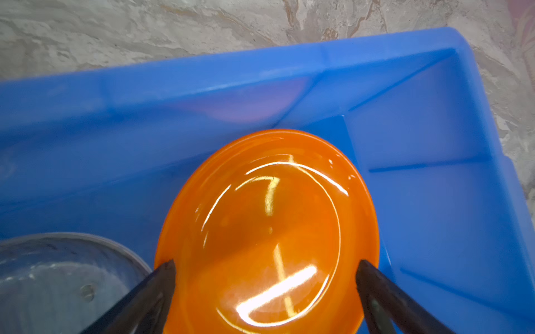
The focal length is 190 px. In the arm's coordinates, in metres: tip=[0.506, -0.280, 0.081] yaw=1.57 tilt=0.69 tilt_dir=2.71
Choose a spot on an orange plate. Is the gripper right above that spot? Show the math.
Orange plate: at (269, 231)
Spot straight below the gripper: (253, 256)
Offset right in the picture ≈ 0.010 m
Offset up in the picture ≈ 0.014 m
Picture right, in the arm's axes = (cos(yaw), sin(yaw)) = (cos(1.57), sin(1.57)) = (0.001, 1.000)
Picture up, in the arm's axes = (-sin(yaw), cos(yaw)) = (-1.000, 0.001)
Move = offset right · picture right + offset up · picture up = 0.010 · (0.001, 1.000) + 0.014 · (-1.000, 0.001) = (-0.014, 0.010) m
Goal = tip + move = (0.506, -0.280) + (-0.014, 0.010) = (0.492, -0.270) m
Length of the move = √((-0.014)² + 0.010²) = 0.017 m
Lined up (within 0.02 m)? 0.017 < 0.02, so yes
